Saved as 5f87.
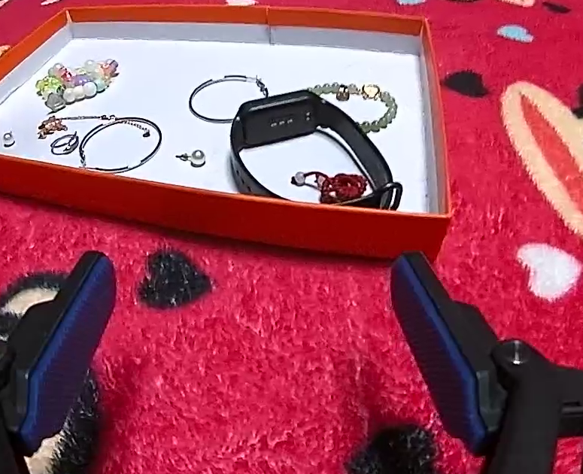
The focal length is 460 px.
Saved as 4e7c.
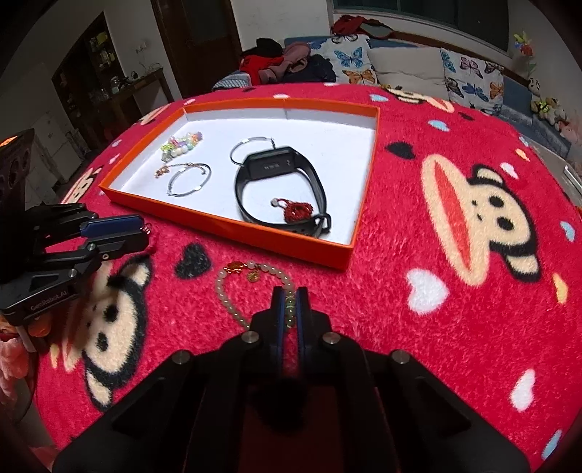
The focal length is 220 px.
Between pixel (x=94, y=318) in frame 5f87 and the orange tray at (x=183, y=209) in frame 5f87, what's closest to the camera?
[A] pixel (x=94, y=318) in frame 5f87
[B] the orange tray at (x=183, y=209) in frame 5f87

[A] pixel (x=94, y=318) in frame 5f87

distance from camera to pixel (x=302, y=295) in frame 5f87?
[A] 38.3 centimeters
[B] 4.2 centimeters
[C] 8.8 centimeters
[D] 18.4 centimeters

[D] 18.4 centimeters

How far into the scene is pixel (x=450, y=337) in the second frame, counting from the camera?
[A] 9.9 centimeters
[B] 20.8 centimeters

[A] 9.9 centimeters

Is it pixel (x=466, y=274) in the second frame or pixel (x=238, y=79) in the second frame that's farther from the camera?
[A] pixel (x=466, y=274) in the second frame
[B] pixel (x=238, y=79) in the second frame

[B] pixel (x=238, y=79) in the second frame

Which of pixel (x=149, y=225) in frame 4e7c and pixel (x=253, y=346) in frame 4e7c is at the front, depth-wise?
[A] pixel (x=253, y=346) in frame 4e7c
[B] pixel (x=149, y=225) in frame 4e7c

[A] pixel (x=253, y=346) in frame 4e7c

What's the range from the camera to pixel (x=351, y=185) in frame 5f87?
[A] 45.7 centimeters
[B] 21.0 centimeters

[B] 21.0 centimeters

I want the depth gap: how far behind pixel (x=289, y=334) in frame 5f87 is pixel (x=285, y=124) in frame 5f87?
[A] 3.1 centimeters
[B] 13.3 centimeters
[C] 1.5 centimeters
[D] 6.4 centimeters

[D] 6.4 centimeters

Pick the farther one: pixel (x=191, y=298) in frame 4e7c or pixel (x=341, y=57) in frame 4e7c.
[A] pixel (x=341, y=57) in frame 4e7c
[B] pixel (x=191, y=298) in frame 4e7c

[A] pixel (x=341, y=57) in frame 4e7c

